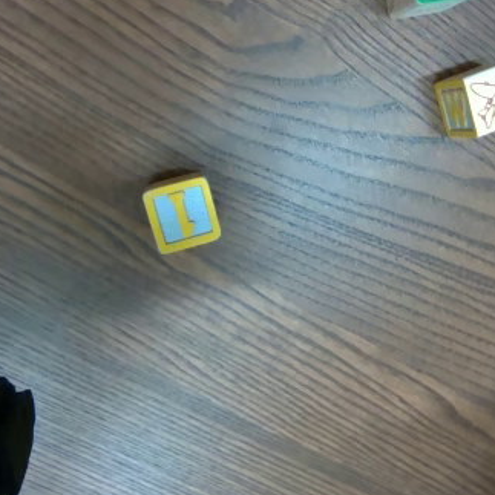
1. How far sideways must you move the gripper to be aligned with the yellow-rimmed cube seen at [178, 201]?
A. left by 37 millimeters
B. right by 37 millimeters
A
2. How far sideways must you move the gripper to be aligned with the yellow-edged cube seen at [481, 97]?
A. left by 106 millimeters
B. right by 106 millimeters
B
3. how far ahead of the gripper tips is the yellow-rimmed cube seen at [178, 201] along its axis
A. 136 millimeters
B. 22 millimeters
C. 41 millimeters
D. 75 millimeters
A
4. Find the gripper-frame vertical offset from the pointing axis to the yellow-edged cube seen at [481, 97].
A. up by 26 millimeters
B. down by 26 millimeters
A
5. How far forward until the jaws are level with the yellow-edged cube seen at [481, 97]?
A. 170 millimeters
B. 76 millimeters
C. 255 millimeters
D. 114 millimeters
A
